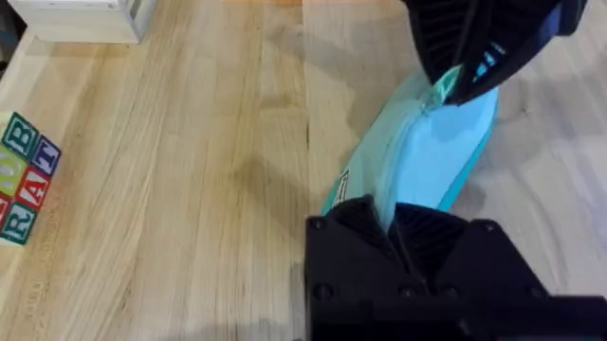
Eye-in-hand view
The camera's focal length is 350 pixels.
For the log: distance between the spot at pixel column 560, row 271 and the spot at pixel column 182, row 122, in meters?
Approximately 0.343 m.

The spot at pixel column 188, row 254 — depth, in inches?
Approximately 10.8 in.

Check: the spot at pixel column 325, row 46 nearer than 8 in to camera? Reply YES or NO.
NO.

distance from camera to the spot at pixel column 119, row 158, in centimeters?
Approximately 31.6 cm.

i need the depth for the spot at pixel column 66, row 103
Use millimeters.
Approximately 345 mm.

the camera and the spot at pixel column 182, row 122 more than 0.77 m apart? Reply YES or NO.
NO.

